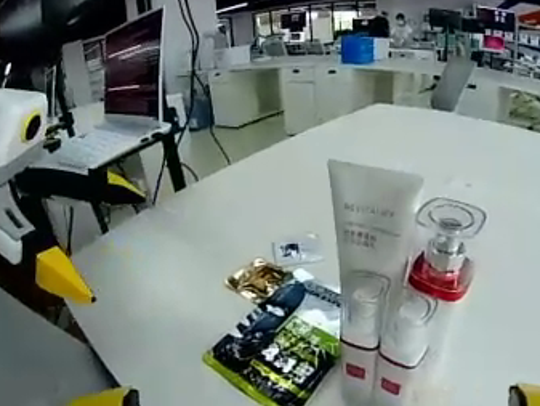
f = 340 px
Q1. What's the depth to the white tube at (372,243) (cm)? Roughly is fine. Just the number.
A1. 20

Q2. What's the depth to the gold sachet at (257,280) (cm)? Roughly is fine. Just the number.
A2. 40

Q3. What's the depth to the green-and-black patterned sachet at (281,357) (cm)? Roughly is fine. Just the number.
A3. 29

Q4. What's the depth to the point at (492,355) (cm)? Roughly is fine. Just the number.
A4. 24

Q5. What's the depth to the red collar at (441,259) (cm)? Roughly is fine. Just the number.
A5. 18

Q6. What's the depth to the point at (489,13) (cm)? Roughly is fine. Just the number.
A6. 339

